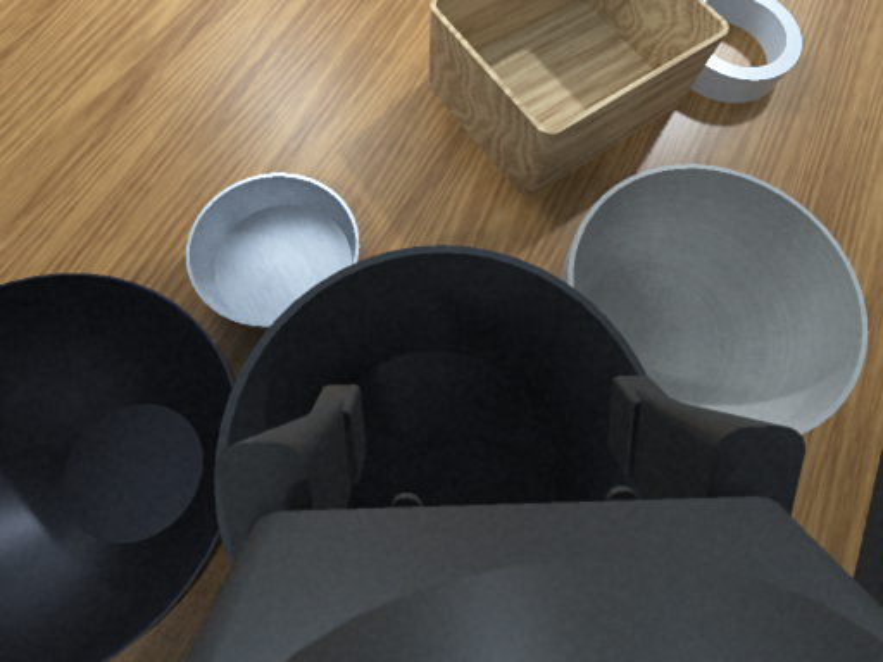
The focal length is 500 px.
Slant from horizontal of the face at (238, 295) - 0 deg
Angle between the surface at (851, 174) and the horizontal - 0 deg
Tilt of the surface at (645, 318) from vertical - 90 deg
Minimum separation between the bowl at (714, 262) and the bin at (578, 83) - 5.3 cm
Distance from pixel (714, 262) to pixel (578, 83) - 18.3 cm
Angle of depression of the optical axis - 72 deg
